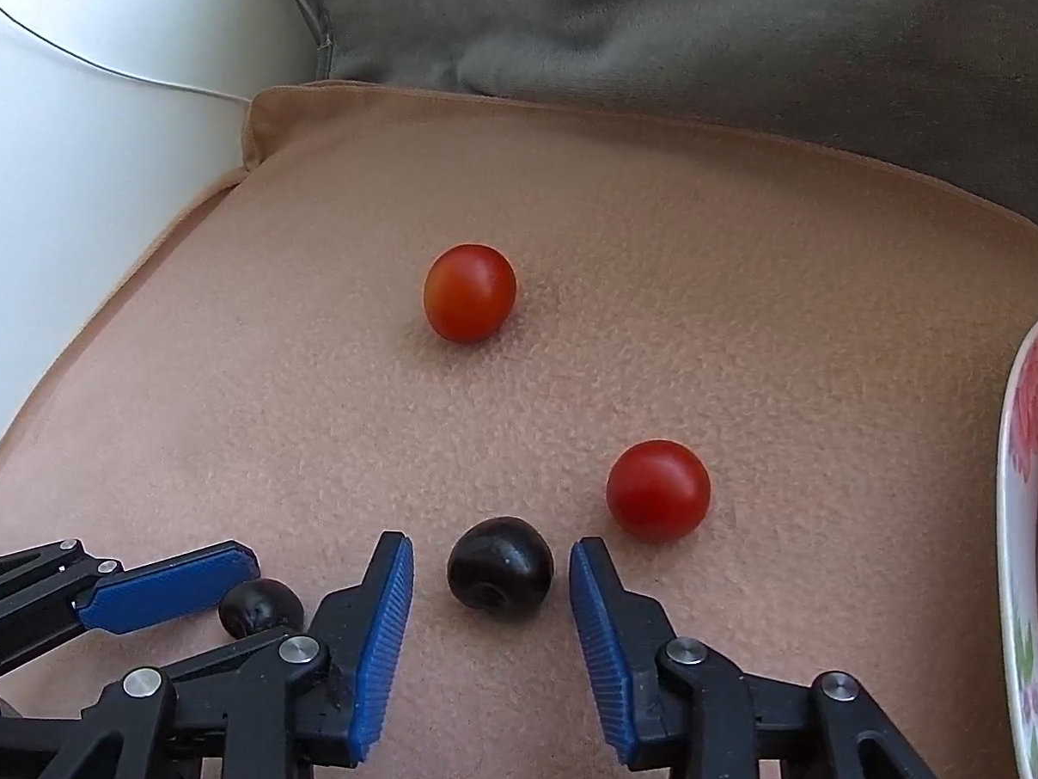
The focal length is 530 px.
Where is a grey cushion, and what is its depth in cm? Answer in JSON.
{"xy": [741, 28], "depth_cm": 14.0}
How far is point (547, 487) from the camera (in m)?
0.14
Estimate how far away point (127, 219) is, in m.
0.28
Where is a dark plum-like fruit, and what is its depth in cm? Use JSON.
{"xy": [500, 563], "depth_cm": 11.5}
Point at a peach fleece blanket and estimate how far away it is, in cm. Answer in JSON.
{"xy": [655, 235], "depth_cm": 17.9}
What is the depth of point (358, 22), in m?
0.27
